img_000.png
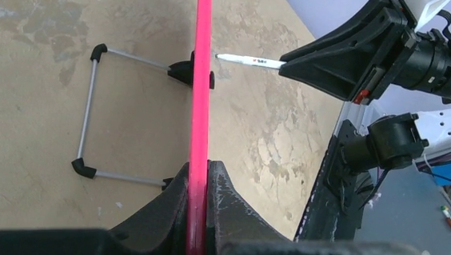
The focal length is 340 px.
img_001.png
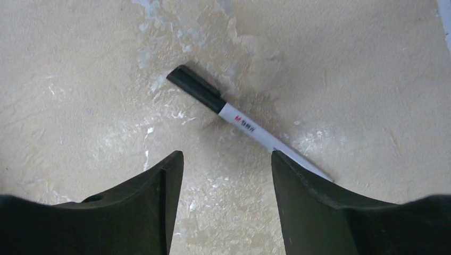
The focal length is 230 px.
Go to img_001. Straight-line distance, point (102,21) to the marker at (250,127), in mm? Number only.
122

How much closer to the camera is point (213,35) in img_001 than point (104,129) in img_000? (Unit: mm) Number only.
225

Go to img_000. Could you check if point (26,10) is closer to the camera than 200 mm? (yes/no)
No.

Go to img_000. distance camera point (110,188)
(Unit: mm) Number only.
354

